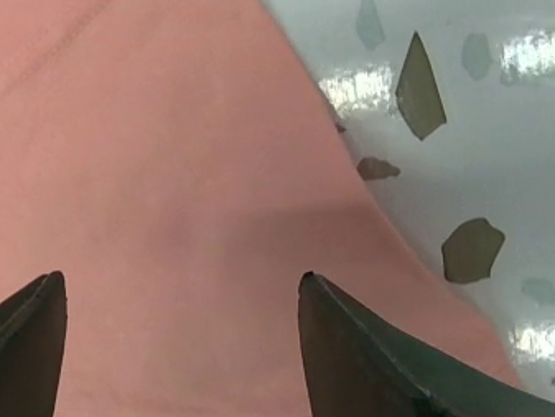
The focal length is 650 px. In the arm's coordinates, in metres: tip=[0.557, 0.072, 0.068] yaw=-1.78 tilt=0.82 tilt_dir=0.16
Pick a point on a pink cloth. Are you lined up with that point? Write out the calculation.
Pink cloth: pixel (119, 127)
Spot straight below the gripper: (241, 252)
Offset right in the image ≈ -0.039 m
Offset up in the image ≈ 0.037 m
Image right, in the arm's axes = (cos(yaw), sin(yaw)) = (cos(-1.78), sin(-1.78)) = (-0.208, -0.978)
Image up, in the arm's axes = (-sin(yaw), cos(yaw)) = (0.978, -0.208)
Move = offset right × image right + offset up × image up = -0.039 × (-0.208, -0.978) + 0.037 × (0.978, -0.208) = (0.044, 0.030) m
Target = tip + move = (0.557, 0.072) + (0.044, 0.030) = (0.601, 0.102) m
Distance to move = √(0.044² + 0.030²) = 0.053 m
Lined up (within 0.02 m)? 0.053 ≥ 0.02, so no
